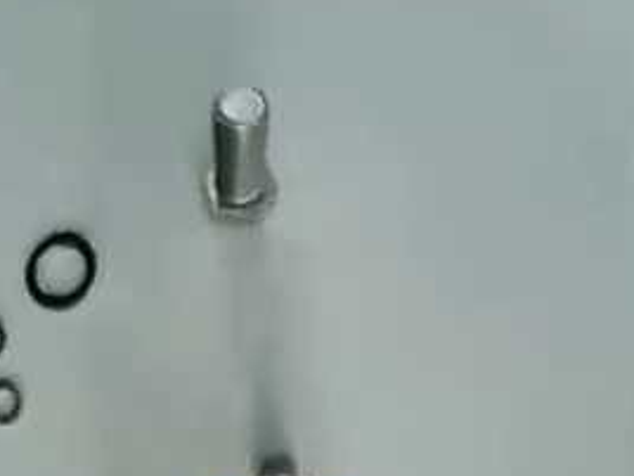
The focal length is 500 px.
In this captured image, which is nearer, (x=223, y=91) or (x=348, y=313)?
(x=348, y=313)

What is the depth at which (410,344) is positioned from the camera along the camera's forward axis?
0.205 metres

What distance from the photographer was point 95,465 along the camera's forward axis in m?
0.167

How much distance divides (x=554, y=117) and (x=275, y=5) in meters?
0.173

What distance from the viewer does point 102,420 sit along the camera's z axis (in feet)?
0.572

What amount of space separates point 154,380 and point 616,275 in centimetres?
23.5

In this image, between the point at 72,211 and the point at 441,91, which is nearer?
the point at 72,211

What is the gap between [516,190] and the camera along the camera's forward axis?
244mm

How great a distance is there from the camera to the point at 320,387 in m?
0.193

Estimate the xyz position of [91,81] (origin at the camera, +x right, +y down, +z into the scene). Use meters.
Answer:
(-0.113, -0.083, 0.231)

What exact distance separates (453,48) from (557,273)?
14.0 cm

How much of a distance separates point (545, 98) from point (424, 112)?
8.7cm

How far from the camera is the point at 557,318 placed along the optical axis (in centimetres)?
22.1

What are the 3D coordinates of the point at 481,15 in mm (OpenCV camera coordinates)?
(109, -145, 293)

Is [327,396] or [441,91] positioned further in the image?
[441,91]

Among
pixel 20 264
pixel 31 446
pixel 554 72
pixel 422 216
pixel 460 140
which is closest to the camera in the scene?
pixel 31 446

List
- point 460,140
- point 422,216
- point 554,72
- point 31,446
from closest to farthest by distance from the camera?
point 31,446, point 422,216, point 460,140, point 554,72

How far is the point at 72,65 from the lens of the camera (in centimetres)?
23.3

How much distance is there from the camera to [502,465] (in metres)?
0.192

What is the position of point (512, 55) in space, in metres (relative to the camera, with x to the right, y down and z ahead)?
(0.123, -0.114, 0.283)

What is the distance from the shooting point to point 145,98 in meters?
0.231

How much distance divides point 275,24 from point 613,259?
0.732 ft
